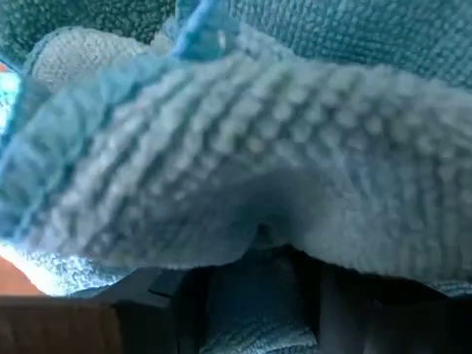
Gripper needs to face the teal fuzzy microfiber towel seen at <284, 177>. What's the shift across and up/down (cm)? 0.0 cm to the right, 3.6 cm up
depth of the teal fuzzy microfiber towel seen at <284, 177>
(Unit: cm) Around 5.7 cm
